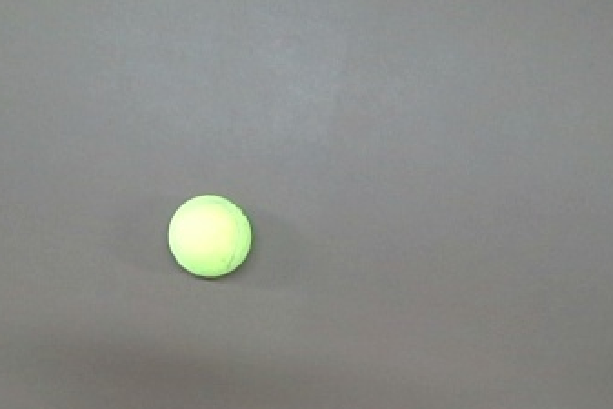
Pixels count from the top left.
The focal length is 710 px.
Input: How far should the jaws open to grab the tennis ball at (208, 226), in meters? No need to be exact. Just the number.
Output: 0.07
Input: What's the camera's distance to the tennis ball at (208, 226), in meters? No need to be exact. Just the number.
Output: 0.55
